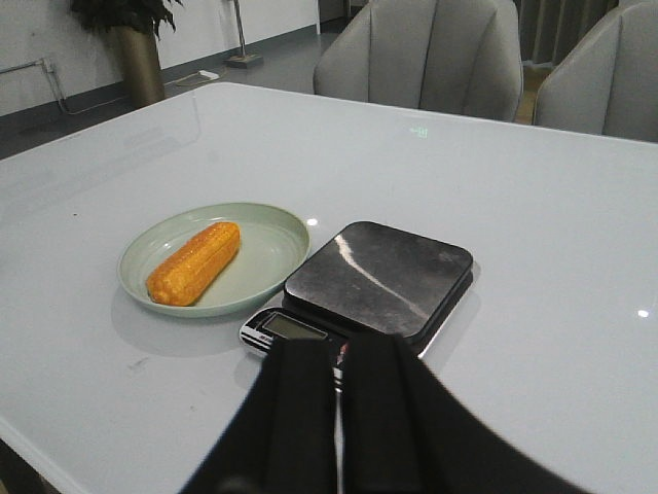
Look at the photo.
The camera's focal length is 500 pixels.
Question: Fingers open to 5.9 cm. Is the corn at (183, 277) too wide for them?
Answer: no

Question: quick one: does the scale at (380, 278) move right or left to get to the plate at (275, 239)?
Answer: left

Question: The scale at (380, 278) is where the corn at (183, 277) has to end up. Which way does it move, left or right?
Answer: right

